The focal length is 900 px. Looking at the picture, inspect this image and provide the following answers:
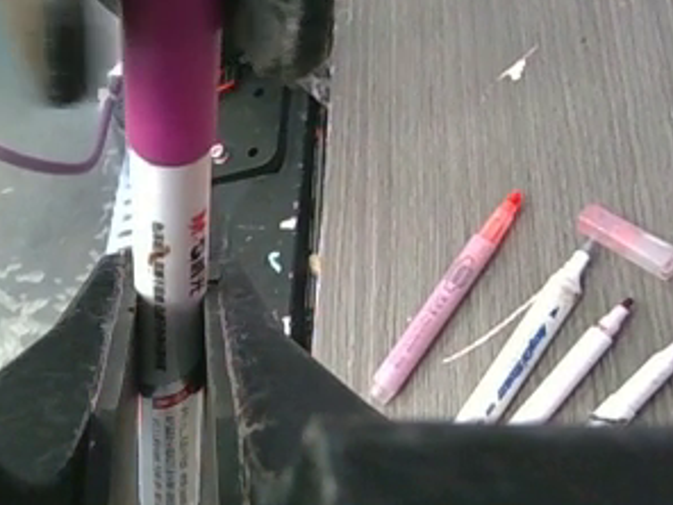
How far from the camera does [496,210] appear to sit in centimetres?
39.6

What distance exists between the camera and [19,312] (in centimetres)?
52.2

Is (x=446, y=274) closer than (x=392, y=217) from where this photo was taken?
Yes

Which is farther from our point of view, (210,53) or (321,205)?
(321,205)

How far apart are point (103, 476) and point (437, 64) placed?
1.346 feet

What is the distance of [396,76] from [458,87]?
0.038 m

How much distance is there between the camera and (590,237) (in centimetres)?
37.4

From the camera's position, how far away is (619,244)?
36.3 cm

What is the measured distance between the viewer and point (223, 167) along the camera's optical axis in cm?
48.4

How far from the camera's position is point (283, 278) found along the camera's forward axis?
443mm

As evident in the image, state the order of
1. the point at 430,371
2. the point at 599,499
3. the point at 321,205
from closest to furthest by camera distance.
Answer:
1. the point at 599,499
2. the point at 430,371
3. the point at 321,205

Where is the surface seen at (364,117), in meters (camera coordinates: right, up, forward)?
(0.014, 0.070, 0.464)

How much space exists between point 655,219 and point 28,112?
0.432 m

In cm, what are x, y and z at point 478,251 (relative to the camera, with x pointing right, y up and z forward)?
(5.8, 0.1, 39.1)

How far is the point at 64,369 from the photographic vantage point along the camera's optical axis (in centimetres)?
9.2

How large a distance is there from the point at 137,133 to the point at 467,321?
0.297m

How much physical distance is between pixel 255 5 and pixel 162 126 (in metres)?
0.020

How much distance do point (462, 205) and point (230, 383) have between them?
33.0 centimetres

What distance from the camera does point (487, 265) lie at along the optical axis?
0.395 m

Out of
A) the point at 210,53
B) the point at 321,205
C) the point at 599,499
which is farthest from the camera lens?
the point at 321,205

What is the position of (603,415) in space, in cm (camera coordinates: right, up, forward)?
(9.1, -5.6, 33.8)

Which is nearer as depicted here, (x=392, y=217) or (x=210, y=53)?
(x=210, y=53)

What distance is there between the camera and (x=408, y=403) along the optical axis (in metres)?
0.384
